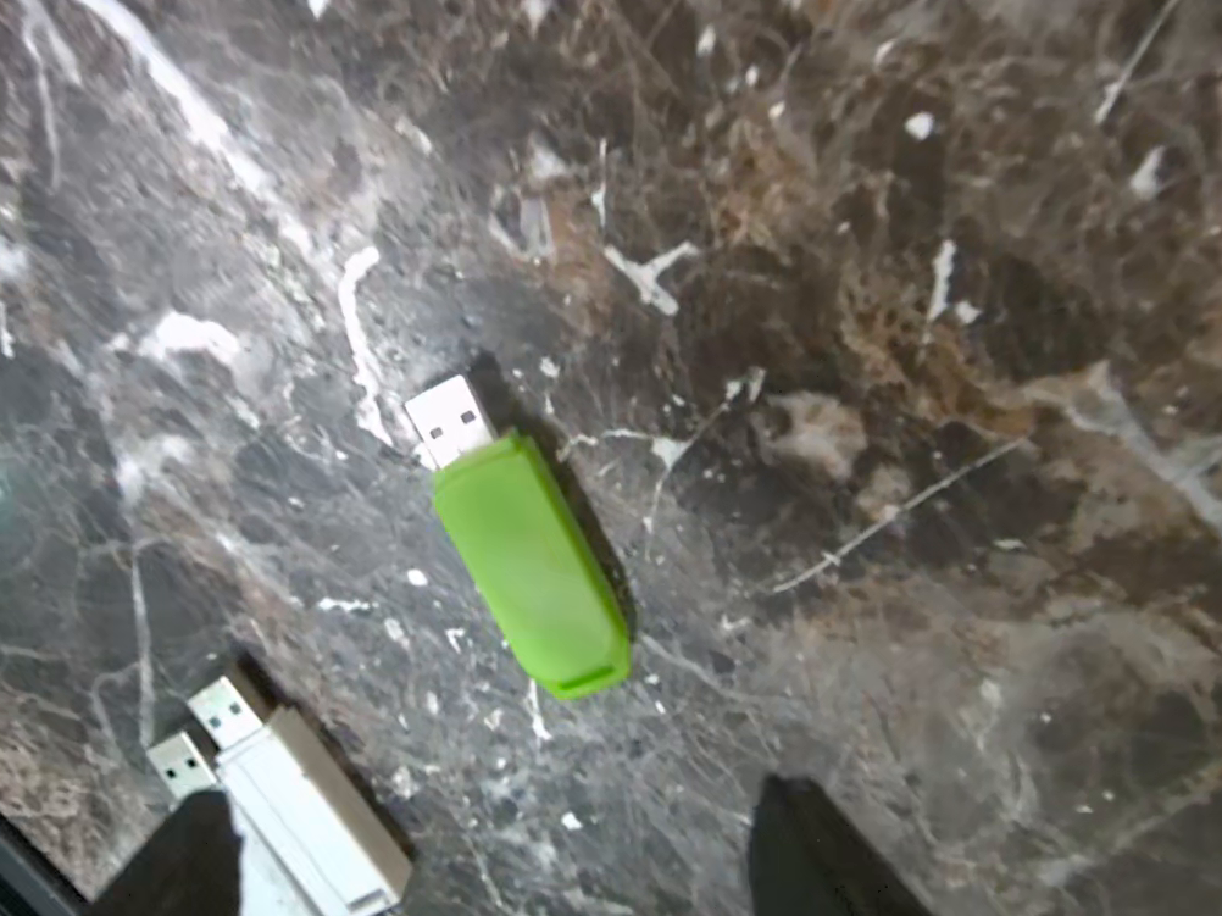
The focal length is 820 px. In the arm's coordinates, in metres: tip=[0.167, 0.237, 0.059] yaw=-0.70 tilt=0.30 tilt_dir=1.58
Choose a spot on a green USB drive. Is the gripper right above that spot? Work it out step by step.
Green USB drive: at (499, 500)
Spot straight below the gripper: (558, 625)
Error right in the image ~ -0.009 m
Error up in the image ~ 0.020 m
Image right, in the arm's axes = (cos(yaw), sin(yaw)) = (cos(-0.70), sin(-0.70)) = (0.765, -0.644)
Image up, in the arm's axes = (-sin(yaw), cos(yaw)) = (0.644, 0.765)
Move = error right * image right + error up * image up = -0.009 * (0.765, -0.644) + 0.020 * (0.644, 0.765) = (0.006, 0.021) m
New position = tip + move = (0.167, 0.237) + (0.006, 0.021) = (0.173, 0.258) m
Distance to move = sqrt(0.006**2 + 0.021**2) = 0.022 m
Lined up (within 0.02 m)? 0.022 >= 0.02, so no
